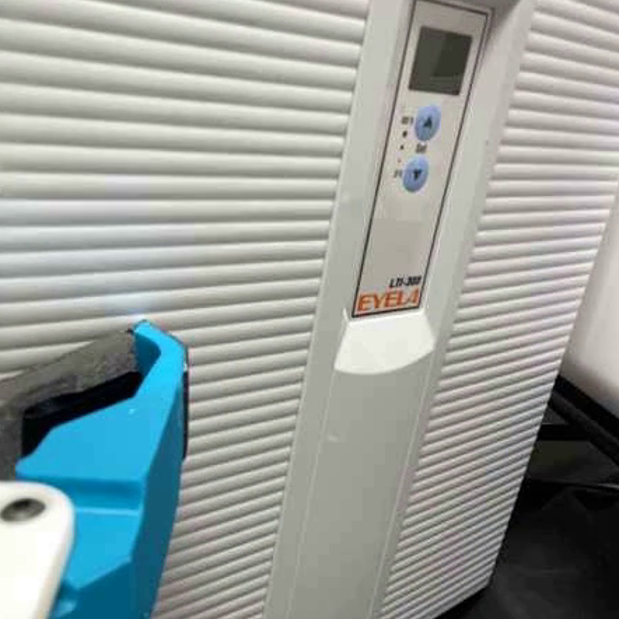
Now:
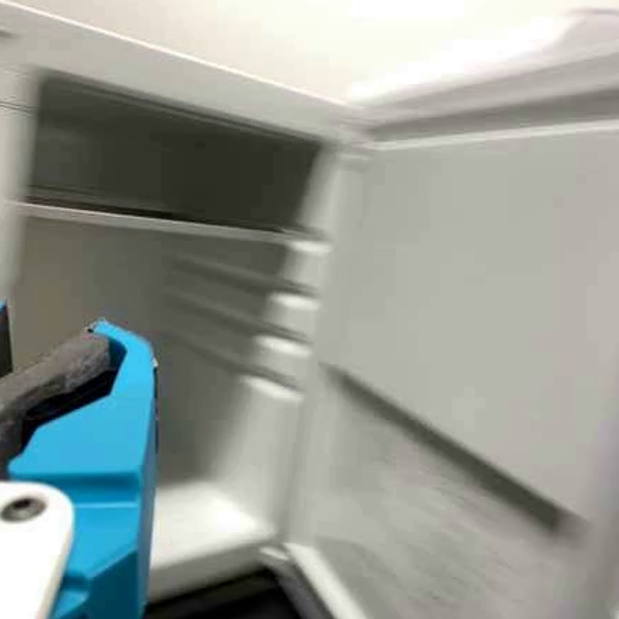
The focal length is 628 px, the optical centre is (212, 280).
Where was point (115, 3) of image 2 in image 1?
out of view
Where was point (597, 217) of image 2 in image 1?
out of view
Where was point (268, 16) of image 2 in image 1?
out of view
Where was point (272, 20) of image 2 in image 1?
out of view
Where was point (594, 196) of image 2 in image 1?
out of view
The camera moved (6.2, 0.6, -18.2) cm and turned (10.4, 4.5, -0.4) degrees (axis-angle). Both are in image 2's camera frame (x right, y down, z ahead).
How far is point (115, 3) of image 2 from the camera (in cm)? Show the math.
Same point in image 1: out of view, so can't triangulate
Estimated depth ≈ 48.9 cm
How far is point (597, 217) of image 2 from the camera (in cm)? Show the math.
Same point in image 1: out of view, so can't triangulate
Estimated depth ≈ 27.2 cm
